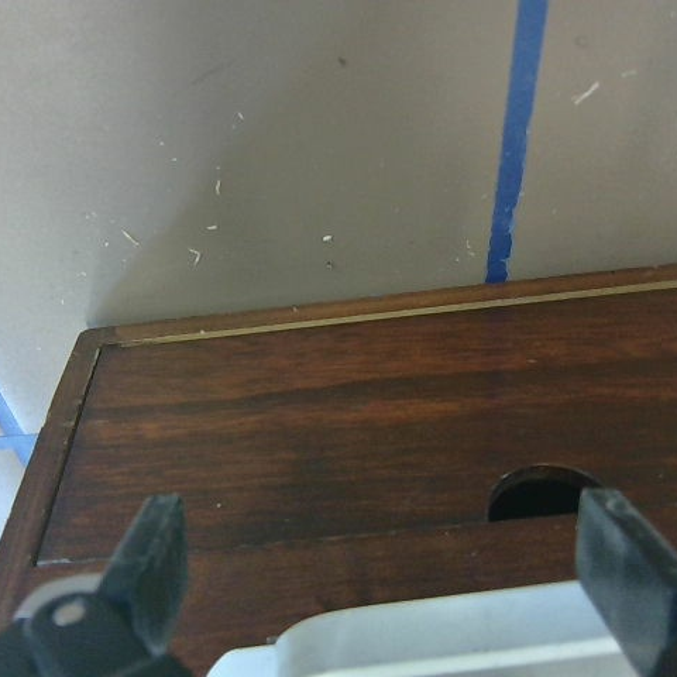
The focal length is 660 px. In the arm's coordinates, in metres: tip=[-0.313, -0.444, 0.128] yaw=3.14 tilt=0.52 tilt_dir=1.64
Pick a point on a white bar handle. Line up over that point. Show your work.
White bar handle: pixel (435, 635)
Spot straight below the gripper: (353, 214)
Error right in the picture ≈ 0.011 m
Error up in the picture ≈ -0.027 m
Picture right, in the arm's axes = (cos(yaw), sin(yaw)) = (cos(3.14), sin(3.14)) = (-1.000, 0.002)
Picture up, in the arm's axes = (-sin(yaw), cos(yaw)) = (-0.002, -1.000)
Move = error right * picture right + error up * picture up = 0.011 * (-1.000, 0.002) + (-0.027) * (-0.002, -1.000) = (-0.011, 0.027) m
New position = tip + move = (-0.313, -0.444) + (-0.011, 0.027) = (-0.324, -0.417) m
Distance to move = sqrt((-0.011)^2 + 0.027^2) = 0.029 m
Lined up before moving (within 0.02 m)? 0.029 >= 0.02, so no
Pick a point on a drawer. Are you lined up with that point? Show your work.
Drawer: pixel (337, 423)
Spot straight below the gripper: (353, 214)
Error right in the picture ≈ -0.010 m
Error up in the picture ≈ -0.042 m
Picture right, in the arm's axes = (cos(yaw), sin(yaw)) = (cos(3.14), sin(3.14)) = (-1.000, 0.002)
Picture up, in the arm's axes = (-sin(yaw), cos(yaw)) = (-0.002, -1.000)
Move = error right * picture right + error up * picture up = -0.010 * (-1.000, 0.002) + (-0.042) * (-0.002, -1.000) = (0.010, 0.042) m
New position = tip + move = (-0.313, -0.444) + (0.010, 0.042) = (-0.303, -0.402) m
Distance to move = sqrt(0.010^2 + 0.042^2) = 0.043 m
Lined up (within 0.02 m)? 0.043 >= 0.02, so no
